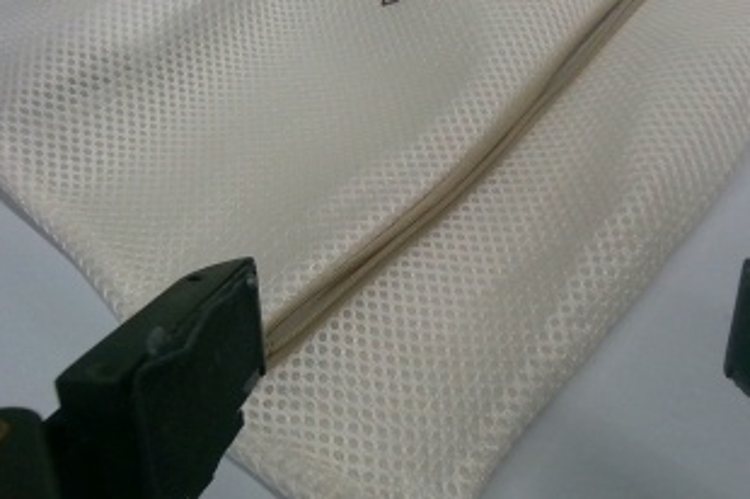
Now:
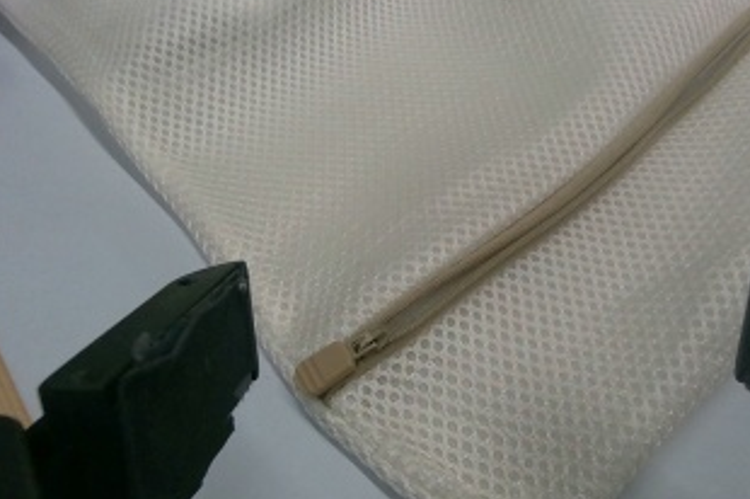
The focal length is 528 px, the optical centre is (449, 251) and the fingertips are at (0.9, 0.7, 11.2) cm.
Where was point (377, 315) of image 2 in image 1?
[265, 326]
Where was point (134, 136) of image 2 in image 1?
[19, 182]
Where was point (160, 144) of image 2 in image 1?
[48, 186]
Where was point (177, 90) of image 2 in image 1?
[62, 131]
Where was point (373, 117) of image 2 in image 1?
[261, 136]
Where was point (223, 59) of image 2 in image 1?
[108, 95]
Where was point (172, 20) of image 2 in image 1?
[49, 62]
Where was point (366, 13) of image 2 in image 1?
[252, 34]
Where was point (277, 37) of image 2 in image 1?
[162, 68]
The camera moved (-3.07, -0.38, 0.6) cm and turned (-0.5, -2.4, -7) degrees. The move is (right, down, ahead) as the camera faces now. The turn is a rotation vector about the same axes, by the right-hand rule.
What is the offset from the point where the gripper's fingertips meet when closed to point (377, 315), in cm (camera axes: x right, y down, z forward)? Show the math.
In image 1: (265, 326)
Lens distortion: small
Corrected for the turn = (265, 326) rotated by (0.5, 2.4, 7) degrees = (282, 299)
Shift in x = 282 − 377 = -95 px
Pixels from centre = 282 − 449 = -167 px
Depth = (focal length × move right − pixels from centre × move ahead) ÷ shift = (528 × (-3.07) − (-167) × 0.6) ÷ (-95) = (-1620.96 − (-100.2)) ÷ (-95) = -1520.76 ÷ (-95) = 16.0 cm
Right of the camera = (x − centre x) × depth ÷ focal length = (377 − 449) × 16.0 ÷ 528 = -2.2 cm
Down from the camera = (y − centre y) × depth ÷ focal length = (315 − 251) × 16.0 ÷ 528 = 1.9 cm
Offset = (right, down, depth) − fingertips = (-2.2, 1.9, 16.0) − (0.9, 0.7, 11.2) = (-3.1, 1.2, 4.8) cm
Is that point where the fingertips would close? no
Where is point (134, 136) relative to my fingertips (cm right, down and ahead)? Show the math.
In image 1: (19, 182)
Lens distortion: small
Corrected for the turn = (19, 182) rotated by (0.5, 2.4, 7) degrees = (65, 131)
Shift in x = 65 − 134 = -69 px
Pixels from centre = 65 − 449 = -384 px
Depth = (focal length × move right − pixels from centre × move ahead) ÷ shift = (528 × (-3.07) − (-384) × 0.6) ÷ (-69) = (-1620.96 − (-230.4)) ÷ (-69) = -1390.56 ÷ (-69) = 20.2 cm
Right of the camera = (x − centre x) × depth ÷ focal length = (134 − 449) × 20.2 ÷ 528 = -12.1 cm
Down from the camera = (y − centre y) × depth ÷ focal length = (136 − 251) × 20.2 ÷ 528 = -4.4 cm
Offset = (right, down, depth) − fingertips = (-12.1, -4.4, 20.2) − (0.9, 0.7, 11.2) = (-13.0, -5.1, 9.0) cm
Is that point where the fingertips would close? no
